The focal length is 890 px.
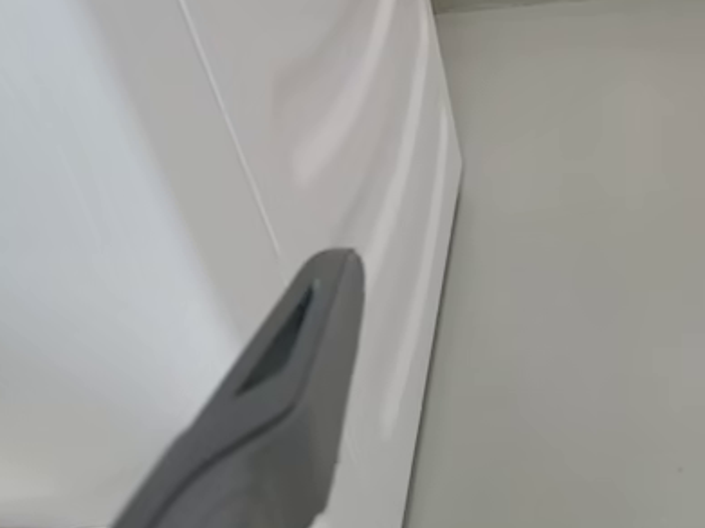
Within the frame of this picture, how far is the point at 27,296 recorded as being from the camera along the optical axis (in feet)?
1.137

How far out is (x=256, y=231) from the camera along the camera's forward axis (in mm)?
363

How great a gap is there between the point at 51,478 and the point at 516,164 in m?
0.511

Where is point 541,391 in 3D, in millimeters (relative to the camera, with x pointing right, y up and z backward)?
(132, -91, -617)

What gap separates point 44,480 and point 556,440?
31.0cm

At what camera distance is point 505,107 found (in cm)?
89.0

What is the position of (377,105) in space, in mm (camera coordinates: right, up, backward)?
(15, 97, -542)

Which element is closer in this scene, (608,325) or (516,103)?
(608,325)

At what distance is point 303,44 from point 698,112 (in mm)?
531

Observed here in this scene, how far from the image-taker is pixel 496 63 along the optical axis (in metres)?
0.963

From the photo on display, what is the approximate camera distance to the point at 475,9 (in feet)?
3.530

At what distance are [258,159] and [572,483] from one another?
0.317m

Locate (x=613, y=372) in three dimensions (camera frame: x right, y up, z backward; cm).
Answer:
(18.3, -7.8, -61.2)

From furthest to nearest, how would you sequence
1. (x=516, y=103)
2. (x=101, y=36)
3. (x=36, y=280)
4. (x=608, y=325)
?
(x=516, y=103)
(x=608, y=325)
(x=36, y=280)
(x=101, y=36)

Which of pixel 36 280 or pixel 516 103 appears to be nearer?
pixel 36 280

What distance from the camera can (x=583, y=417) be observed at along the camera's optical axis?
59.1 centimetres

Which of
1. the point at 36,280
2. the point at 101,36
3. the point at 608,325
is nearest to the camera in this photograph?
the point at 101,36

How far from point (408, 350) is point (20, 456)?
9.45 inches

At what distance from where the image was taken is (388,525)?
1.706ft

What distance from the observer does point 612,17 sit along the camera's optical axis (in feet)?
3.221

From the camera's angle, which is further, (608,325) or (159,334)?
(608,325)

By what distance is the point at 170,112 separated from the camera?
30.1 cm

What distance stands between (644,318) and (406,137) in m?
0.222
